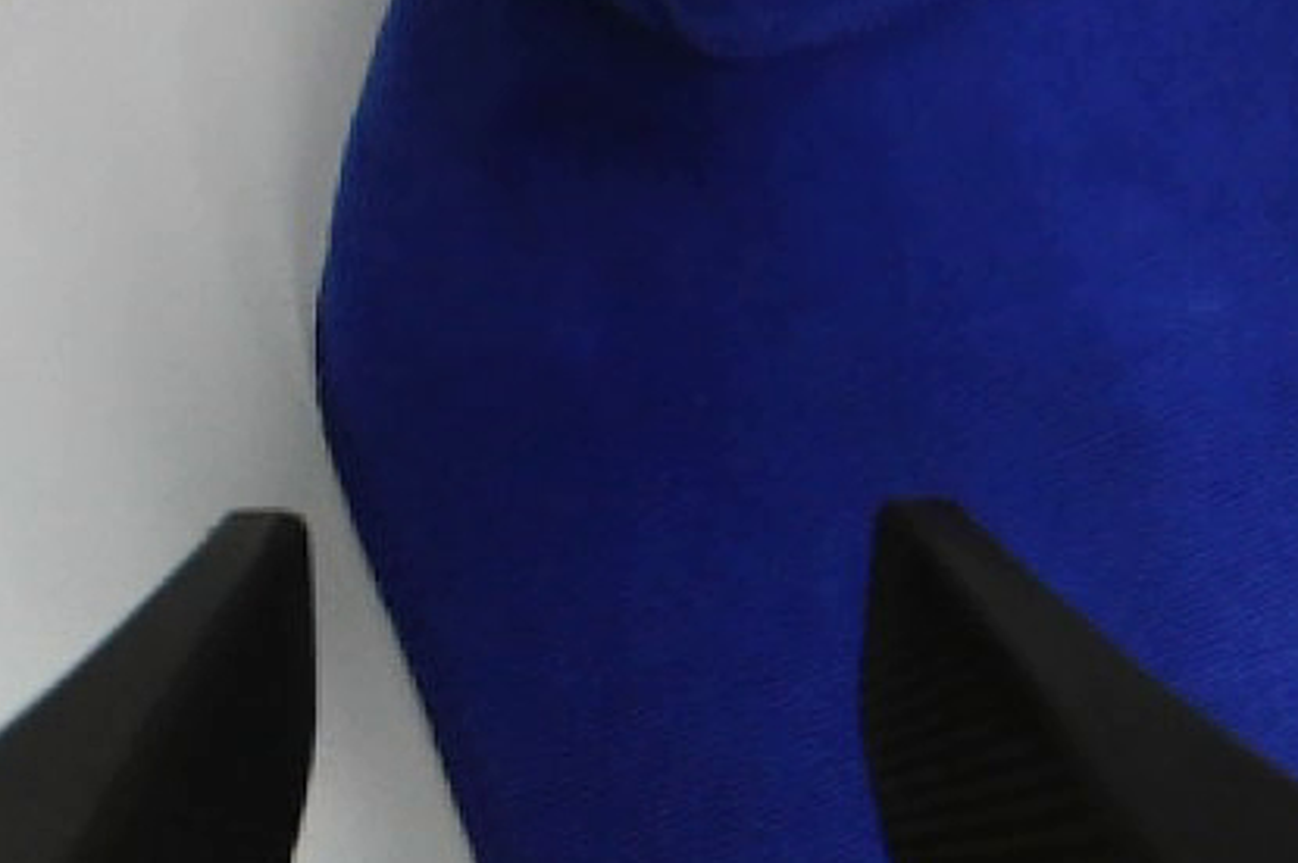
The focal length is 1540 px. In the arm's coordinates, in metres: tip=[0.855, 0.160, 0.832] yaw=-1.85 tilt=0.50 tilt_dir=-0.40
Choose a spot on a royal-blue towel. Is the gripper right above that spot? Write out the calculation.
Royal-blue towel: at (1083, 157)
Spot straight below the gripper: (516, 525)
Error right in the image ~ 0.089 m
Error up in the image ~ 0.058 m
Image right, in the arm's axes = (cos(yaw), sin(yaw)) = (cos(-1.85), sin(-1.85)) = (-0.276, -0.961)
Image up, in the arm's axes = (-sin(yaw), cos(yaw)) = (0.961, -0.276)
Move = error right * image right + error up * image up = 0.089 * (-0.276, -0.961) + 0.058 * (0.961, -0.276) = (0.031, -0.102) m
Target = tip + move = (0.855, 0.160) + (0.031, -0.102) = (0.886, 0.058) m
Length of the move = sqrt(0.031**2 + (-0.102)**2) = 0.107 m
Lined up (within 0.02 m)? 0.107 >= 0.02, so no
